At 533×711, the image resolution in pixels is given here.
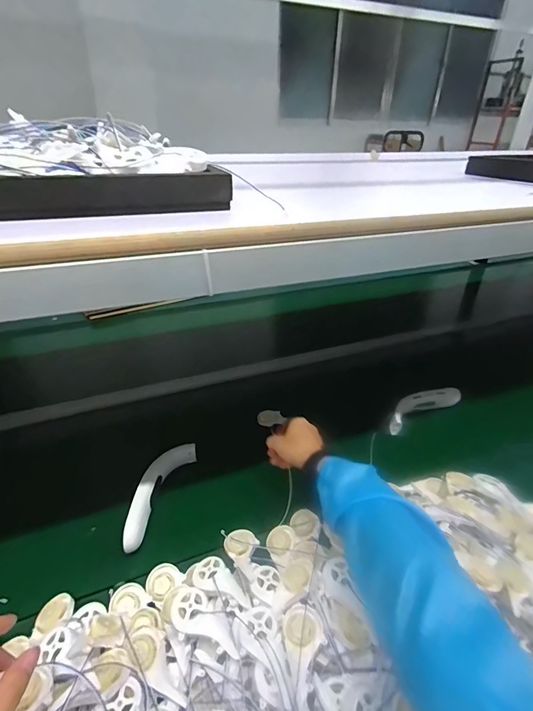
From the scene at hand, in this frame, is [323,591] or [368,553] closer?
[368,553]

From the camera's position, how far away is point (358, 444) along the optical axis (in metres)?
0.727

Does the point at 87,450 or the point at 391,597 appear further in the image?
the point at 87,450

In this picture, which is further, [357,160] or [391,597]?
[357,160]

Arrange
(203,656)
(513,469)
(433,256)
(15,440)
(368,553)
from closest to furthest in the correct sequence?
(368,553)
(203,656)
(513,469)
(15,440)
(433,256)

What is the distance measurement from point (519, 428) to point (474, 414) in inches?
5.70

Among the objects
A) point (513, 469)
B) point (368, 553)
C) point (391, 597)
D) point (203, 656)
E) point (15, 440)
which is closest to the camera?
point (391, 597)

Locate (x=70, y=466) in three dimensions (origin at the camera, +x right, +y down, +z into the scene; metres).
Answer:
(-0.706, 0.400, 1.351)

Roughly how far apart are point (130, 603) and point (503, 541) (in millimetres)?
521

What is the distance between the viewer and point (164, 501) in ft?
2.012

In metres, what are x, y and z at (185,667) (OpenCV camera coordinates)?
(-0.088, 0.339, 0.408)

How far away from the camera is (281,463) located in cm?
63.3

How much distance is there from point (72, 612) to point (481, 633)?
0.443 m

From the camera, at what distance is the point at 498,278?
5.648 ft

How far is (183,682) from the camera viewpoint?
39.6 centimetres

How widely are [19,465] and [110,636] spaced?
1083mm

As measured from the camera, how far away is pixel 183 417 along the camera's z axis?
152.6cm

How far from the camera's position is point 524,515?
0.570 meters

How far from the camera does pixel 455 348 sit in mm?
1924

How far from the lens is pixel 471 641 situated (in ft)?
0.921

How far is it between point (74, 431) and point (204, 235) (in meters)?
1.251

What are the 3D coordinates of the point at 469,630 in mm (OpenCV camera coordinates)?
(155, 210, 286)

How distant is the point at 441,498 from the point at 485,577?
140 mm
